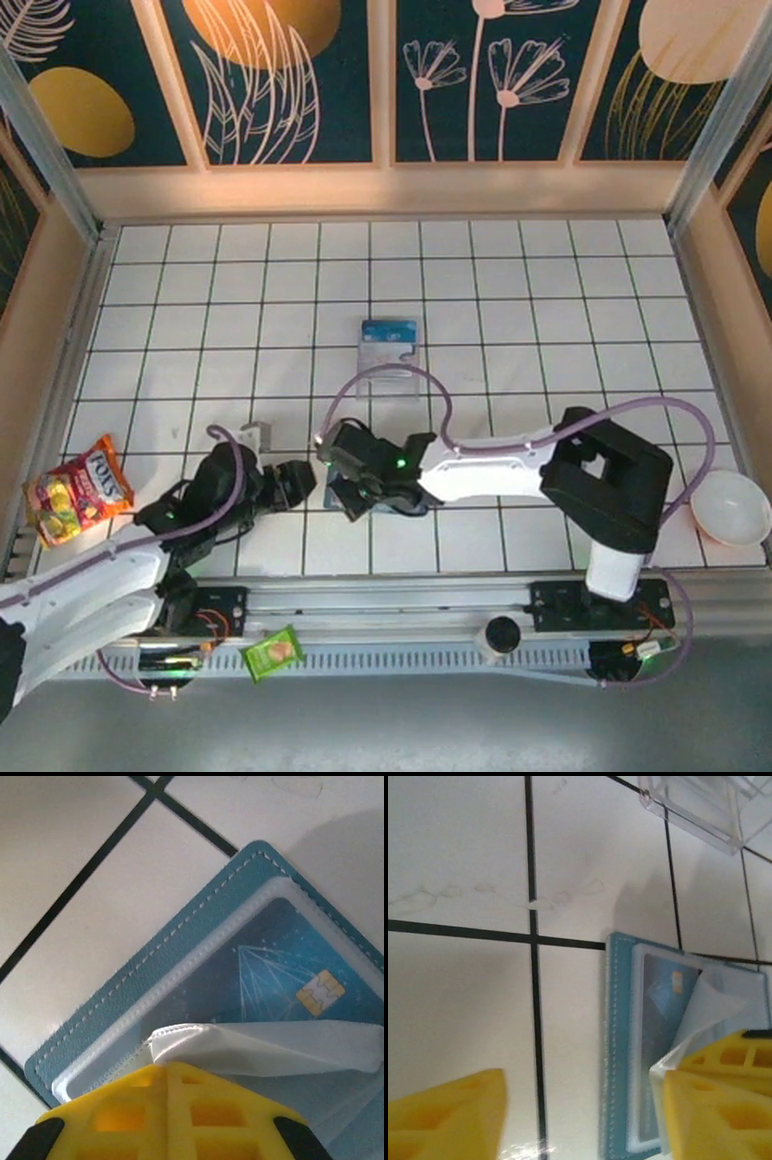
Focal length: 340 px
alignment offset from the tool axis to the blue credit card at x=280, y=974 (cm; positive means right and down) = +3.2, -2.6
alignment offset from the tool axis to the teal card holder at x=142, y=974 (cm; use signs: + is right and down) = -0.7, -2.1
distance from camera to the teal card holder at x=142, y=974 (cm) = 10.5
remaining stroke from the jaw tips to the blue credit card at x=280, y=974 (cm) = 1.5
